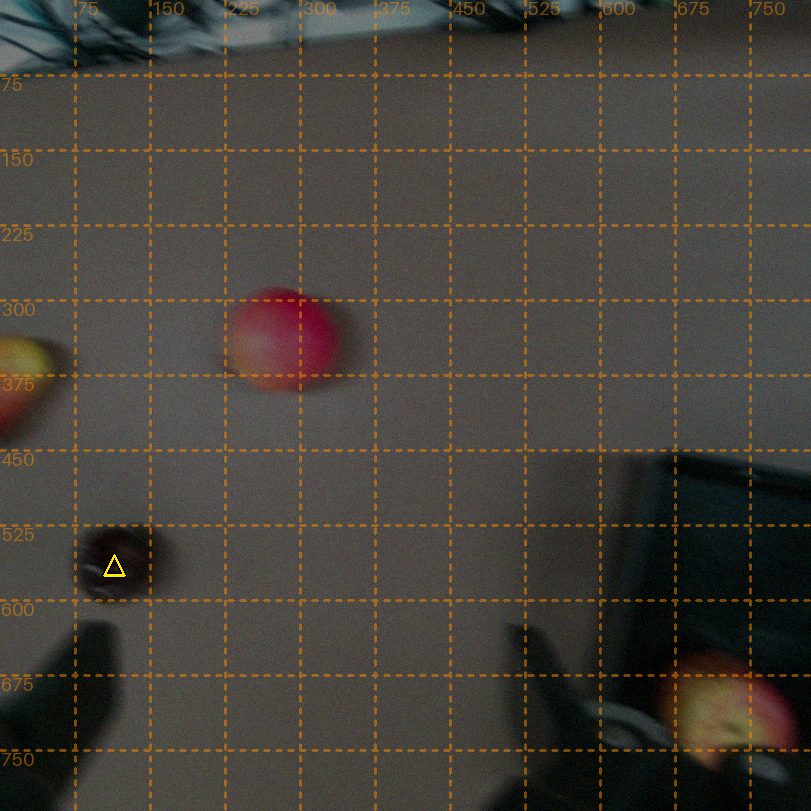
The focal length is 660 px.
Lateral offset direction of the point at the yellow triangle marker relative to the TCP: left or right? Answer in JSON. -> {"estimate": "left"}
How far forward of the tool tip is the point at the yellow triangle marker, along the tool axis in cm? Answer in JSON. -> {"estimate_cm": 33.7}
